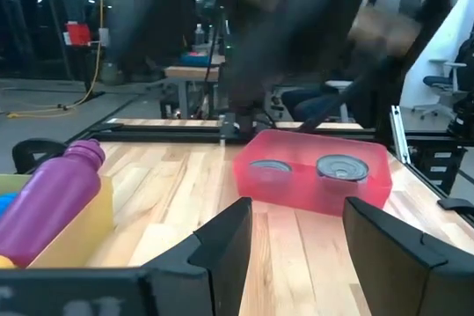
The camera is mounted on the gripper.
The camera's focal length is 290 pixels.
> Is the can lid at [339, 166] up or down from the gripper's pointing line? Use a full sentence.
To aim directly at the can lid at [339, 166], the end effector must shift, in its own frame, down.
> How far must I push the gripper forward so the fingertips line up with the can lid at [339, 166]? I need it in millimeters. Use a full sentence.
The forward offset of the can lid at [339, 166] from the gripper's fingertips along the gripper's axis is 337 millimeters.
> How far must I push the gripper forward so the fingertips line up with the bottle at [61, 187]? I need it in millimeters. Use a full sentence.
The forward offset of the bottle at [61, 187] from the gripper's fingertips along the gripper's axis is 198 millimeters.
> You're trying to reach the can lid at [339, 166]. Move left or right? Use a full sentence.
From the hand's current position, the can lid at [339, 166] is to the right.
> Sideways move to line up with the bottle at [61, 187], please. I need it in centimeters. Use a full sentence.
The lateral move that lines the hand up with the bottle at [61, 187] is 26 centimeters left.
